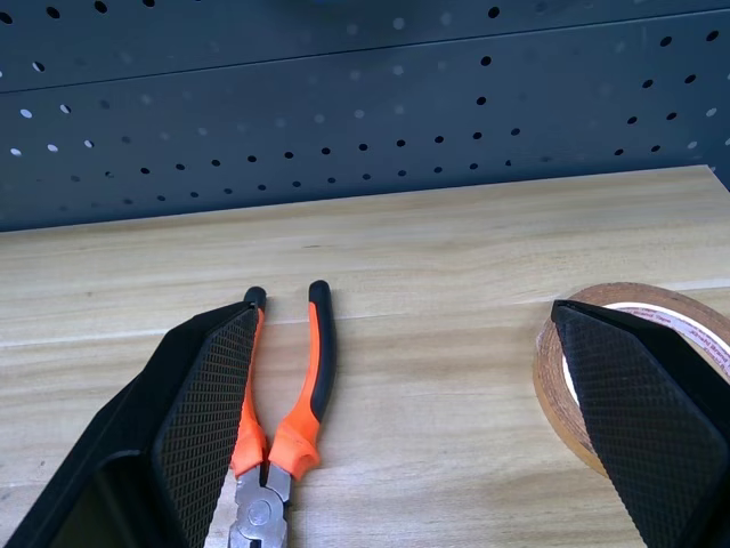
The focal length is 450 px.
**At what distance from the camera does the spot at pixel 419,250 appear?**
284 millimetres

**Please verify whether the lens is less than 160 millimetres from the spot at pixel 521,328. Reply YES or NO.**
NO

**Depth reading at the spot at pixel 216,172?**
299 millimetres

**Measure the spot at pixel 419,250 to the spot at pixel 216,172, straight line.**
143 millimetres

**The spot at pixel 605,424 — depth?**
83 millimetres

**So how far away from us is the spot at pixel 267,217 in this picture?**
319 millimetres

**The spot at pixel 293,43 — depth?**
231 millimetres

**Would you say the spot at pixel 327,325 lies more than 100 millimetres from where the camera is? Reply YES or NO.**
YES

